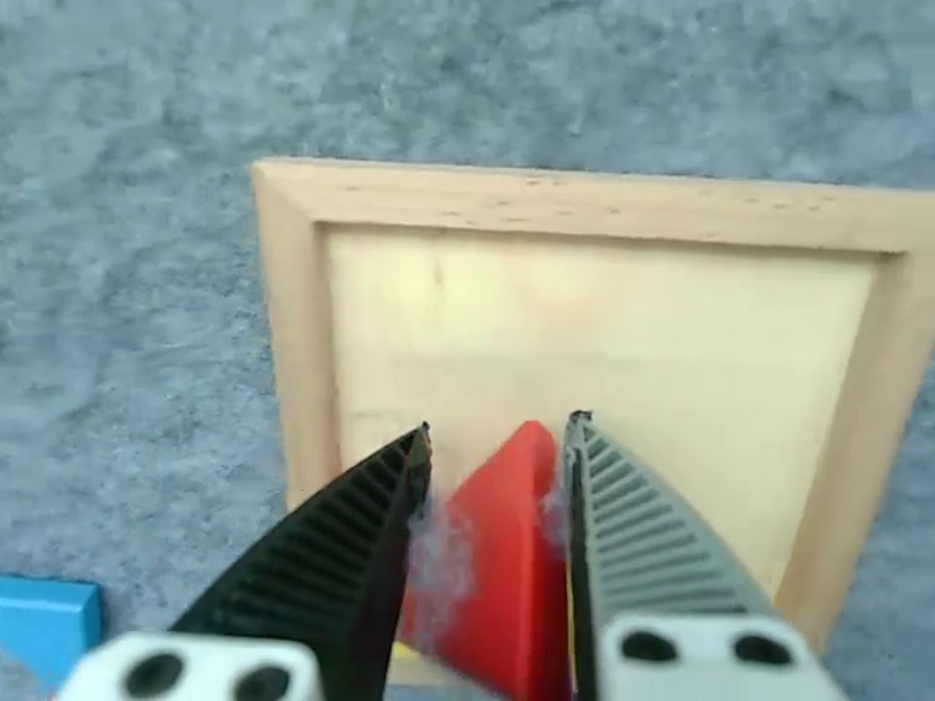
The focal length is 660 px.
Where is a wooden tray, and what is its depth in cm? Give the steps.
Pixel: (741, 327)
Edges: (278, 388), (904, 421)
Apparent span = √((904 - 278)² + (421 - 388)²) = 627 px
Real span ≈ 12.1 cm
Distance = focal length × real span / apparent span = 660 × 12.1 / 627 = 12.7 cm
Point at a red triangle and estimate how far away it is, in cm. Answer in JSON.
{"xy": [504, 634], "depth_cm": 10.5}
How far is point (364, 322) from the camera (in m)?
0.129
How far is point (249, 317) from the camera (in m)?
0.132
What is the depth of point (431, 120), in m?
0.117
